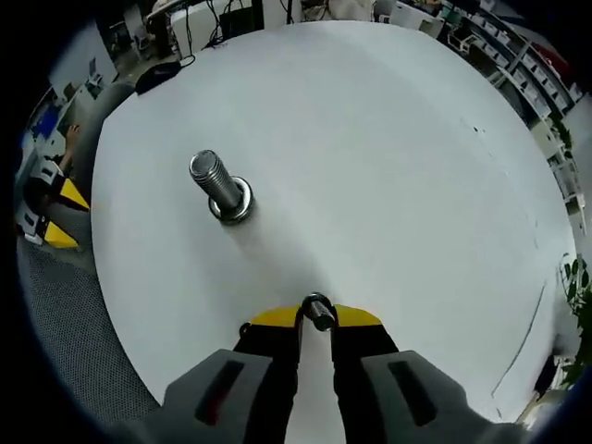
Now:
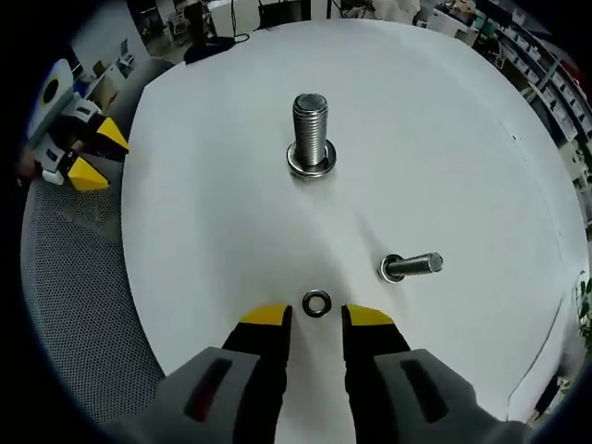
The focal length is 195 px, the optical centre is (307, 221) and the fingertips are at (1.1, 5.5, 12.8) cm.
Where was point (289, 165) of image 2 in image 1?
[213, 213]
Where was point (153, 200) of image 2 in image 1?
[118, 246]
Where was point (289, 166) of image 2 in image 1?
[213, 214]
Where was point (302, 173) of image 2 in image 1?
[223, 219]
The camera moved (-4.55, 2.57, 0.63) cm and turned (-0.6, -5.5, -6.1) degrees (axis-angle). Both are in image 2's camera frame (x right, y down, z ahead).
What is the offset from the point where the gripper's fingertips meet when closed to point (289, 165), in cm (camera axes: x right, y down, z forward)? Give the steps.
Same point in image 1: (213, 213)
Lens distortion: too large to triangulate
Depth ≈ 13.8 cm
Right of the camera = (x - centre x) · depth / focal length = (289 - 307) · 13.8 / 195 = -1.3 cm
Down from the camera = (y - centre y) · depth / focal length = (165 - 221) · 13.8 / 195 = -4.0 cm
Offset = (right, down, depth) - fingertips = (-1.3, -4.0, 13.8) - (1.1, 5.5, 12.8) = (-2.4, -9.5, 1.0) cm
Between the fingers? no
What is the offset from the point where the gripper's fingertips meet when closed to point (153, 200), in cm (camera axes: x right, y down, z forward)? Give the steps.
Same point in image 1: (118, 246)
Lens distortion: too large to triangulate
Depth ≈ 15.0 cm
Right of the camera ≈ -15.6 cm
Down from the camera ≈ -2.2 cm
Offset = (right, down, depth) - fingertips = (-15.6, -2.2, 15.0) - (1.1, 5.5, 12.8) = (-16.7, -7.7, 2.2) cm
Between the fingers? no
